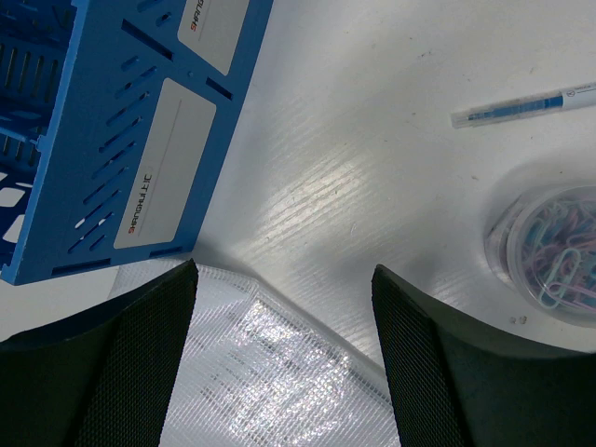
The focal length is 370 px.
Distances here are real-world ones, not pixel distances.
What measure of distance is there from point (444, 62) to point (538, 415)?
0.204m

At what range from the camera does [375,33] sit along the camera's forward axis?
21.7cm

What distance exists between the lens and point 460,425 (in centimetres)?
6.8

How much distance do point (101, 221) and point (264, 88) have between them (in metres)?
0.133

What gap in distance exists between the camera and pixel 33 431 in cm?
6.3

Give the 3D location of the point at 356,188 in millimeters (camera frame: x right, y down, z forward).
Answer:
(36, -23, 224)

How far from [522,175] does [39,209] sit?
0.755 ft

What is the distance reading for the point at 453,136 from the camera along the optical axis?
208 millimetres

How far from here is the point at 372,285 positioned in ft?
0.481

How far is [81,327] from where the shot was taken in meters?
0.082

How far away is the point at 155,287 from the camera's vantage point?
0.112 metres

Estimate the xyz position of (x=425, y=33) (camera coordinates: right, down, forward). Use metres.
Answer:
(0.075, -0.112, 0.210)

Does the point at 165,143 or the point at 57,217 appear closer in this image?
the point at 57,217

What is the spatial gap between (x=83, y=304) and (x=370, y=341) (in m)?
0.221

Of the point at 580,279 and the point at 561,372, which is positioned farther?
the point at 580,279

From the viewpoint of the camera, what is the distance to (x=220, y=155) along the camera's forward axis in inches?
9.43

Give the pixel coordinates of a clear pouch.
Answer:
(242,400)

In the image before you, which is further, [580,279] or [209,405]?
[209,405]
